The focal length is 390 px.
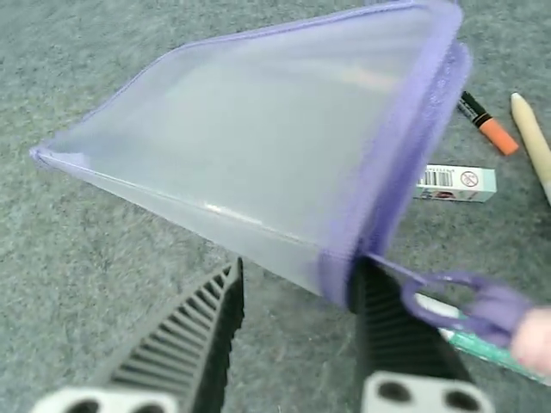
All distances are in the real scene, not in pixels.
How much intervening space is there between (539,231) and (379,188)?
6.78 inches

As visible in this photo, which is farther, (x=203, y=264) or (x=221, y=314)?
(x=203, y=264)

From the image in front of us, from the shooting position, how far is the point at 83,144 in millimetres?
263

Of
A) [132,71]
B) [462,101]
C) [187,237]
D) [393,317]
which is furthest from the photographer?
[132,71]

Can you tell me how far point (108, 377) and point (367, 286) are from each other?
2.57 inches

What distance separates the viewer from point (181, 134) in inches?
9.48

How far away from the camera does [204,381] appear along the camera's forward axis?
77 mm

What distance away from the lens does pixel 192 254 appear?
9.21 inches

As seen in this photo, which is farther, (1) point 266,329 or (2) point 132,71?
(2) point 132,71

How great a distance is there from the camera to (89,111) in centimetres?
27.8

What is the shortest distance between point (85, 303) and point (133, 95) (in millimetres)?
146

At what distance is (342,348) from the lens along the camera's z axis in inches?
8.29

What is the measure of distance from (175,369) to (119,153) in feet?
0.640

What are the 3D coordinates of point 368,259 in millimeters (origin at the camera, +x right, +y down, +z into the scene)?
(28, 16, 116)

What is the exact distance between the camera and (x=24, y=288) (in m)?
0.231

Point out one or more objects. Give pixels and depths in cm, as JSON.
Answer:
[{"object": "teal pen", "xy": [474, 349], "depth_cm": 19.4}]

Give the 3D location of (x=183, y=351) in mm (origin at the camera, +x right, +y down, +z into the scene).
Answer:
(-19, 30, 82)

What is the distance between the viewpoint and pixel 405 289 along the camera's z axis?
0.328 feet
